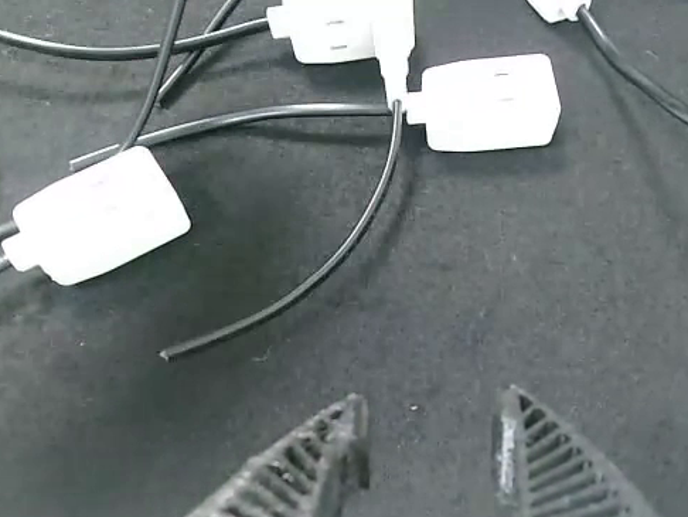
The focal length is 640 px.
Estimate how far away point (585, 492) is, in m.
0.10
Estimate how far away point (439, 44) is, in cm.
26.5
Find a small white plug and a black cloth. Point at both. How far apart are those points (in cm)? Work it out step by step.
Small white plug: at (116, 210), depth ≈ 21.2 cm
Black cloth: at (683, 302), depth ≈ 22.8 cm
Difference across the image ≈ 19.5 cm
Depth difference = 22.8 − 21.2 = 1.6 cm
Total distance = √(difference across the image² + depth difference²) = √(19.5² + 1.6²) = 19.6 cm
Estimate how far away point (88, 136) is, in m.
0.24
